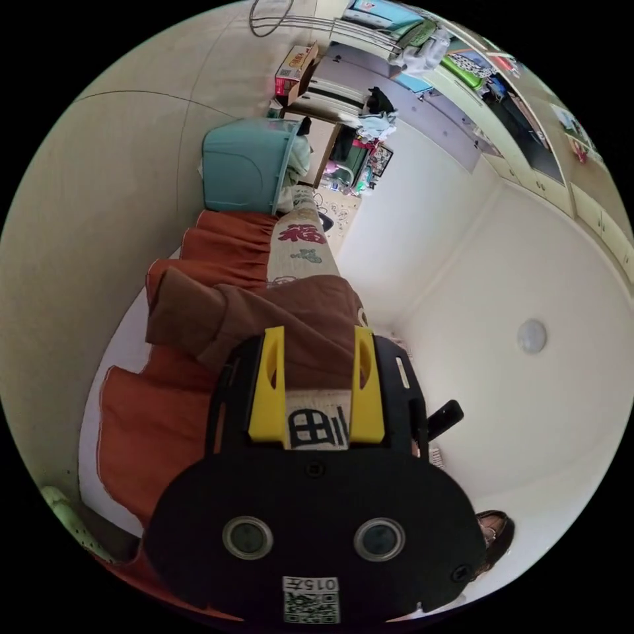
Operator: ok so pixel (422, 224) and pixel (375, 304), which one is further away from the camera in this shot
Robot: pixel (375, 304)
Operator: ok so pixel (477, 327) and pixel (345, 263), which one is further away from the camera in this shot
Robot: pixel (345, 263)
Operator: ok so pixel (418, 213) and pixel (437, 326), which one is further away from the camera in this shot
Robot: pixel (437, 326)
